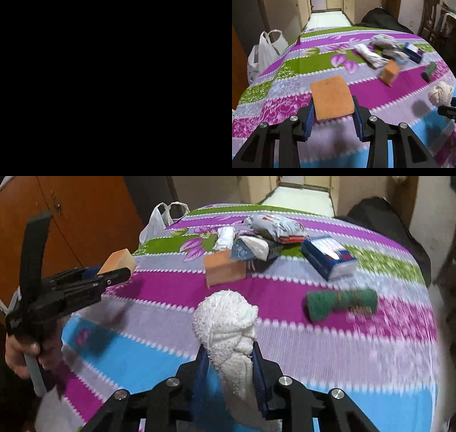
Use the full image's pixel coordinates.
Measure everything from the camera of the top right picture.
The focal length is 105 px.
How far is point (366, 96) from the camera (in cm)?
18.2
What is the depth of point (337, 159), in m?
0.108
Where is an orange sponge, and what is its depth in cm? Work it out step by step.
Position in the image: (331, 98)
Endpoints: (313, 102), (350, 94)
Size in the image = √((350 − 313)² + (102 − 94)²) = 38 px
Real size ≈ 3.9 cm
Distance = focal length × real size / size in the image = 105 × 3.9 / 38 = 10.8 cm
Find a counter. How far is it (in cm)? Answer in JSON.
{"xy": [385, 96], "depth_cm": 17.7}
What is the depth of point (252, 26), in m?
0.501
